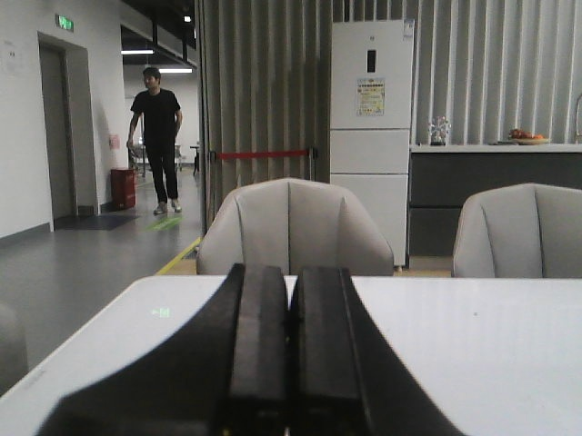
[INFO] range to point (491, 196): 109.9 cm
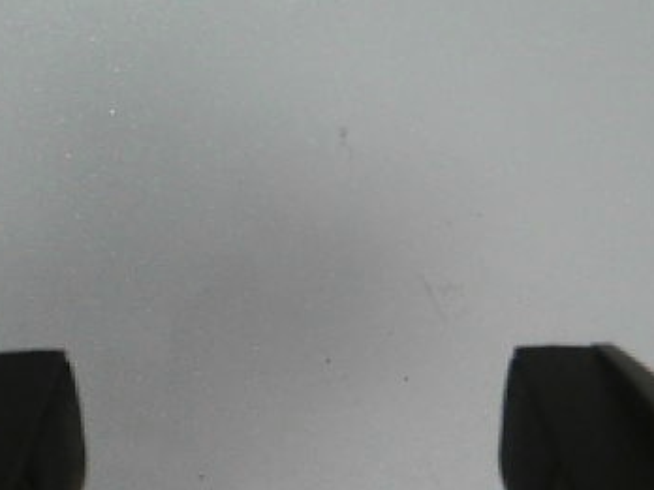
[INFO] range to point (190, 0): 32.2 cm
